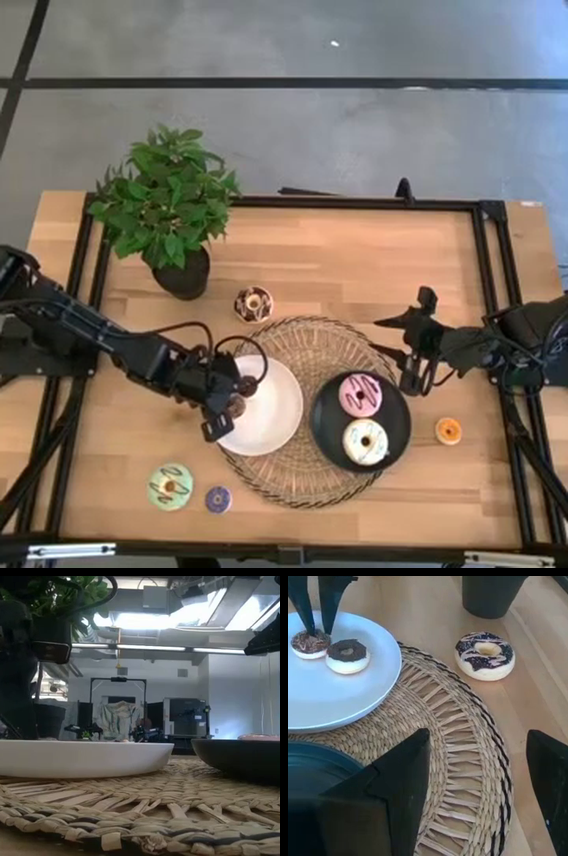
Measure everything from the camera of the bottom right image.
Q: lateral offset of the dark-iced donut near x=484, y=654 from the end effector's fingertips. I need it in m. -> It's 0.028m right.
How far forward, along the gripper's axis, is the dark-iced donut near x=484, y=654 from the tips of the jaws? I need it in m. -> The dark-iced donut near x=484, y=654 is 0.276m ahead.
